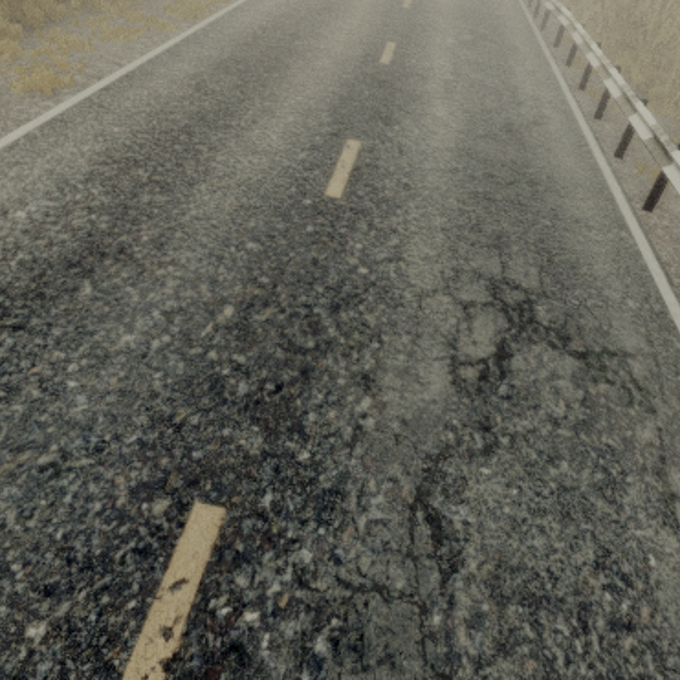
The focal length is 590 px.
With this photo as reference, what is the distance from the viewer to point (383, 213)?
6.29m

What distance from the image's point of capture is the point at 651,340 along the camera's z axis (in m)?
5.28

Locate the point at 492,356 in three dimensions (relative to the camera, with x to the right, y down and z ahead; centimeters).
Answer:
(122, 14, 464)

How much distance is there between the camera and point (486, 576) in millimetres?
3083

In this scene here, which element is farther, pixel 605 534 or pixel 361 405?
pixel 361 405

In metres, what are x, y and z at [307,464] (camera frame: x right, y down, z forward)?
(-0.19, 0.76, 3.50)

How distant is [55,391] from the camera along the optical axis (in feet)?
12.2

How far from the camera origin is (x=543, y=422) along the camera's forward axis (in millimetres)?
4136

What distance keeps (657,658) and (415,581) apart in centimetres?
130

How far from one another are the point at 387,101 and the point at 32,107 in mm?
4955

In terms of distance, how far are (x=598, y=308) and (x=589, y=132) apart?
5810mm

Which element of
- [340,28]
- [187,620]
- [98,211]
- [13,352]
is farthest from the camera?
[340,28]

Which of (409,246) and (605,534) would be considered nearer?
(605,534)

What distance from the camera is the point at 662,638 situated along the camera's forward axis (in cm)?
297

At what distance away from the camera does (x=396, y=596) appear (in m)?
2.92

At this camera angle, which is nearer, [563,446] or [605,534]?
[605,534]

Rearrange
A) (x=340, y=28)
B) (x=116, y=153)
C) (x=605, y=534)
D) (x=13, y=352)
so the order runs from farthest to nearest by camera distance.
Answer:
(x=340, y=28), (x=116, y=153), (x=13, y=352), (x=605, y=534)

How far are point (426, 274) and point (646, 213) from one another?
4.33 meters

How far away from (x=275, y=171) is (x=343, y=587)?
4991 millimetres

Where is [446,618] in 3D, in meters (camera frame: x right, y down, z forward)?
(0.54, 1.41, 2.86)

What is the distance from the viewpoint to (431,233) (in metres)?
6.10

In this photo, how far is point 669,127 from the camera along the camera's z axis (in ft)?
38.3

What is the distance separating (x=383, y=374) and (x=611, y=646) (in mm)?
2180
